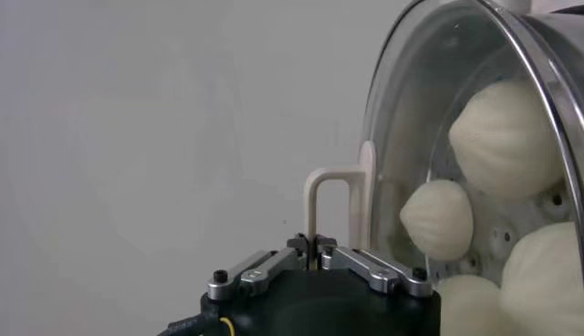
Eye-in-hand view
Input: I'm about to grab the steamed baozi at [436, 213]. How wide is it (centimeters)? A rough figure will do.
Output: 6 centimeters.
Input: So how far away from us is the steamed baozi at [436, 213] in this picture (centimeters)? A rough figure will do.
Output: 27 centimeters.
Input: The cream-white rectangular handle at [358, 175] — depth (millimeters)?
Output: 232 millimeters.
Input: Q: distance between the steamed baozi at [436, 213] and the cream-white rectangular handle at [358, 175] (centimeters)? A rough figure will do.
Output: 9 centimeters.
